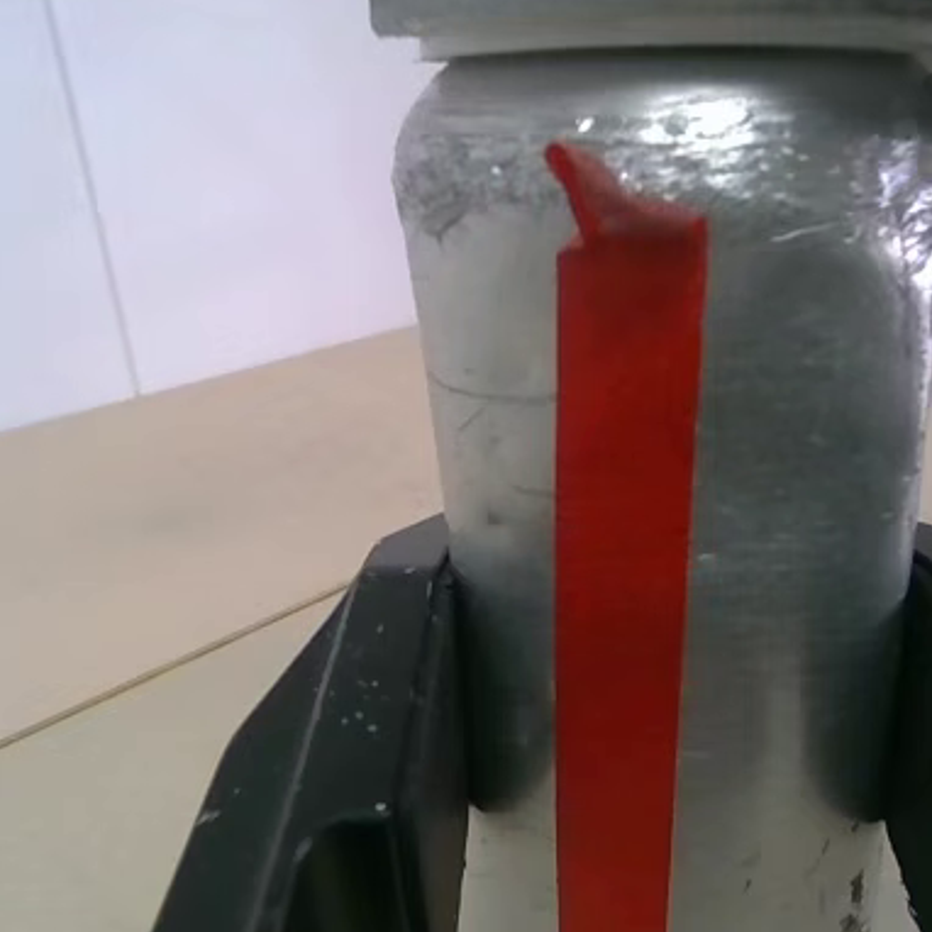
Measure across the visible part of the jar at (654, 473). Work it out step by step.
Actual size ≈ 3.6 cm
Endpoints: (443, 487), (920, 457)
Size in the image = √((920 − 443)² + (487 − 457)²) = 478 px
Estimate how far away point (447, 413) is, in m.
0.073
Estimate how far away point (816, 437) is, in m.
0.065
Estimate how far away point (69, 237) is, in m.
0.593
